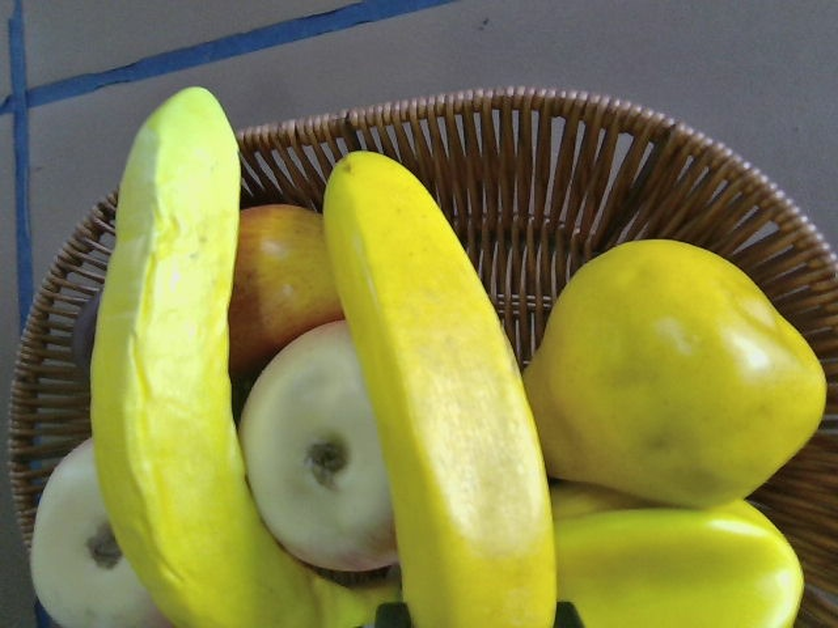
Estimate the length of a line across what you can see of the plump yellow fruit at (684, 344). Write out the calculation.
Actual size ~ 6.9 cm
Endpoints: (648, 498), (706, 252)
Size in the image = sqrt((706 - 648)**2 + (498 - 252)**2) = 253 px
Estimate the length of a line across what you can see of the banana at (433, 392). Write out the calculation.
Actual size ~ 3.1 cm
Endpoints: (373, 406), (519, 374)
Size in the image = sqrt((519 - 373)**2 + (406 - 374)**2) = 149 px
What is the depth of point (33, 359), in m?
0.251
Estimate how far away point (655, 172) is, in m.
0.193
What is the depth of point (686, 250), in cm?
16.8
